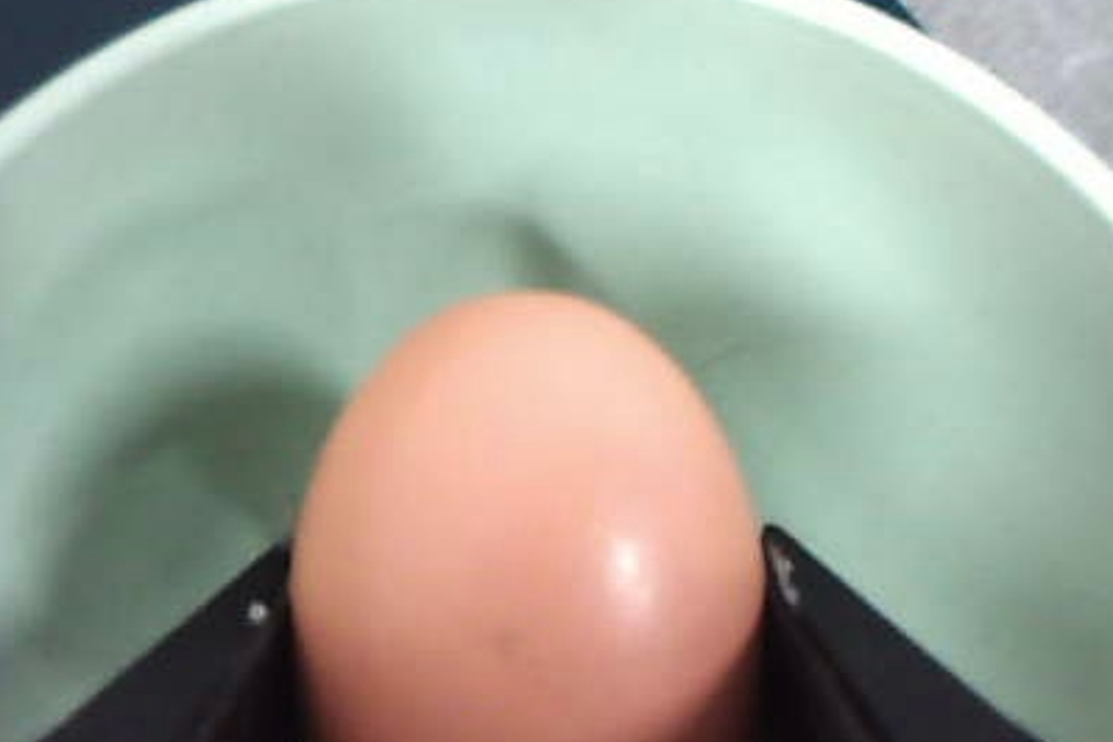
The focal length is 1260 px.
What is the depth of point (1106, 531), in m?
0.123
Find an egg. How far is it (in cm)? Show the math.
Location: (525, 584)
Edge pixels: (294, 616), (760, 616)
Size in pixels = 760 - 294 = 466 px
Actual size ≈ 3.9 cm
Distance from the camera = focal length · actual size / size in pixels = 1260 · 3.9 / 466 = 10.5 cm
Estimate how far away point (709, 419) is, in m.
0.113
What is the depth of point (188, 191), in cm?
12.5
